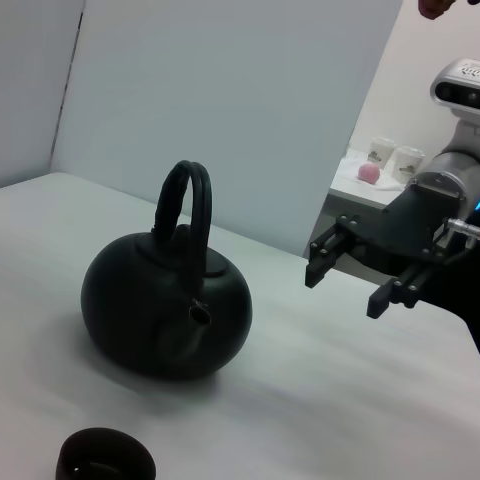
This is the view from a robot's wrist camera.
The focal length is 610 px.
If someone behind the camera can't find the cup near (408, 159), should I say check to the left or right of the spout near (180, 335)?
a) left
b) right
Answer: b)
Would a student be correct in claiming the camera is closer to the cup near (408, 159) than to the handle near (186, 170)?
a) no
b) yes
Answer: a)
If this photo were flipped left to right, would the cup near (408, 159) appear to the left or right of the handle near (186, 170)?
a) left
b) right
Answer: a)
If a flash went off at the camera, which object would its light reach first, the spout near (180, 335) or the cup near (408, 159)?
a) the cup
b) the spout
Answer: b)
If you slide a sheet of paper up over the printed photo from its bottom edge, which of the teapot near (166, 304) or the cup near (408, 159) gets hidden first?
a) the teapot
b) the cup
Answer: a)
